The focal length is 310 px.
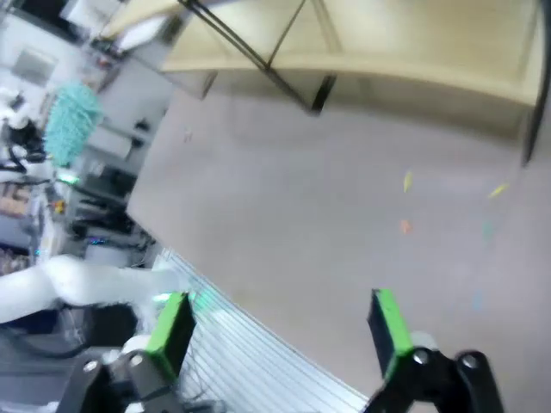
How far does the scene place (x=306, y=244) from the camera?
54.1cm

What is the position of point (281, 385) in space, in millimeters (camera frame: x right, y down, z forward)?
(14, 402, 651)

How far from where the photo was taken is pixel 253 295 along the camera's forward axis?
0.582 metres

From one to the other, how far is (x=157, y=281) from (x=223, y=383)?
359mm

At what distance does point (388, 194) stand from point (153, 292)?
712 millimetres

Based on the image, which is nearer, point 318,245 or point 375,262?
point 375,262

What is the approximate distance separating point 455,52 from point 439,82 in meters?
0.050

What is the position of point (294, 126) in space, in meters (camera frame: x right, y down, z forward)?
(0.037, -0.178, 0.623)

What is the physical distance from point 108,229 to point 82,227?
0.974 ft

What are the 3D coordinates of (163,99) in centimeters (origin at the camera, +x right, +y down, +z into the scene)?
(-106.5, -106.9, 268.2)

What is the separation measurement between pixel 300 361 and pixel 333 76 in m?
0.621

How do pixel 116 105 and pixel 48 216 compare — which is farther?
pixel 116 105

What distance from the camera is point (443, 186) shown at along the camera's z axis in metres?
0.421

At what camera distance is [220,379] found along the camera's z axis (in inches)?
29.95

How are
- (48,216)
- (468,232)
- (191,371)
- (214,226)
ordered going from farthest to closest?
(48,216), (191,371), (214,226), (468,232)

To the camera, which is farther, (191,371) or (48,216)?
(48,216)

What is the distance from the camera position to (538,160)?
1.096 feet

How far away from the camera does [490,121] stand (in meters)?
0.393

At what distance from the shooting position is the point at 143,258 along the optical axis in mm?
2558

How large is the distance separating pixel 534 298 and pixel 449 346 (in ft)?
0.450

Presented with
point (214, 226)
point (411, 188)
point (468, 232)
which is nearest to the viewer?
point (468, 232)

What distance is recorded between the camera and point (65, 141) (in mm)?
572

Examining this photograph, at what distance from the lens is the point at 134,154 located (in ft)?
9.457
